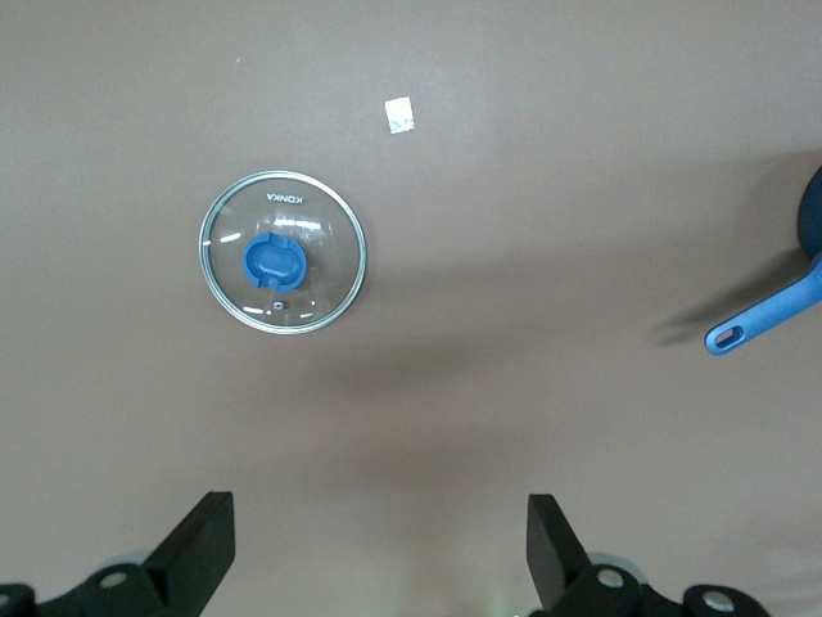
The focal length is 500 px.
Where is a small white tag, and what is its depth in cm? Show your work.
Position in the image: (401, 116)
Edge pixels: (396, 99), (403, 131)
Size in the image = √((403 - 396)² + (131 - 99)²) = 33 px
Real size ≈ 3.1 cm
Depth = focal length · real size / size in the image = 500 · 3.1 / 33 = 47.0 cm
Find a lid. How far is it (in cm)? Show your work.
Position in the image: (283, 253)
Edge pixels: (201, 252), (364, 252)
Size in the image = 364 - 201 = 163 px
Real size ≈ 17.1 cm
Depth = focal length · real size / size in the image = 500 · 17.1 / 163 = 52.5 cm
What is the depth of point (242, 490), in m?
0.60
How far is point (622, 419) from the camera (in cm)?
59.7
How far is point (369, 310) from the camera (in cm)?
54.9
